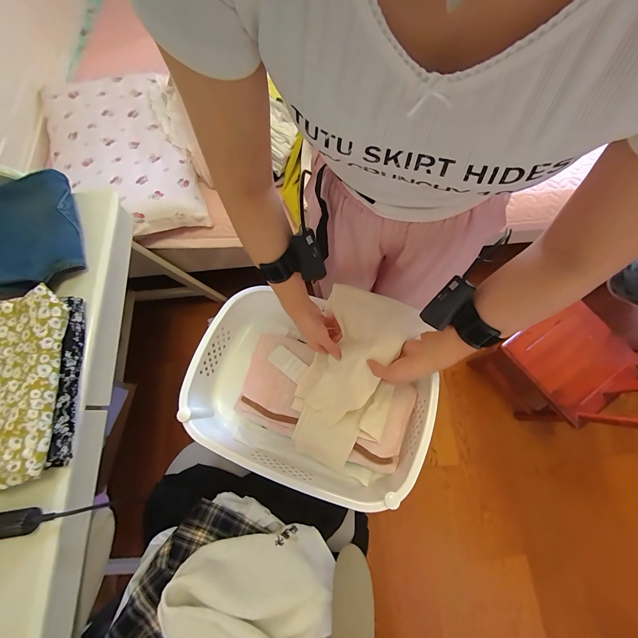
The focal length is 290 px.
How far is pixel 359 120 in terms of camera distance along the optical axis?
21.3cm

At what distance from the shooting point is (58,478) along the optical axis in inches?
18.54

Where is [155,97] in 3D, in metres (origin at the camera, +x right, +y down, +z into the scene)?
(-0.541, -0.732, 0.963)

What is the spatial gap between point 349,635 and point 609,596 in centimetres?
105.7

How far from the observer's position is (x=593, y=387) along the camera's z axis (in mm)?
863

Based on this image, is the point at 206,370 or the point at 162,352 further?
the point at 162,352

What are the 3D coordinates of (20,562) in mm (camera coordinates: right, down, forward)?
(-457, 373, 446)

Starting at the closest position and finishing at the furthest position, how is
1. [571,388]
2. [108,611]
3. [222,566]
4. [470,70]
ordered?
1. [470,70]
2. [222,566]
3. [108,611]
4. [571,388]

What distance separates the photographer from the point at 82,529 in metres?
0.501

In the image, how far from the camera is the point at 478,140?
7.96 inches

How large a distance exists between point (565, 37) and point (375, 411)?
19.78 inches

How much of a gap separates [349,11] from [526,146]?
0.459ft

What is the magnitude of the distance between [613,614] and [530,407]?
0.656 m

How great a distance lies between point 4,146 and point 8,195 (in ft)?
1.436

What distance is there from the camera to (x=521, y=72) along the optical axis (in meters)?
0.165

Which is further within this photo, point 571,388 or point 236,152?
point 571,388

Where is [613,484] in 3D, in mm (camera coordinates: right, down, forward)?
(1121, 628, 1106)

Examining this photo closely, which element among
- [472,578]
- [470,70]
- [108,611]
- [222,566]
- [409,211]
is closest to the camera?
[470,70]

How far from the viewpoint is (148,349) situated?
1135 millimetres

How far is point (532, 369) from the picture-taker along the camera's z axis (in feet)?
2.990

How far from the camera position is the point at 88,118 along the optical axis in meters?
0.908

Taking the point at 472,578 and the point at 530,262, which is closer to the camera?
the point at 530,262

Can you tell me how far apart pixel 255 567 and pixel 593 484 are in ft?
4.106
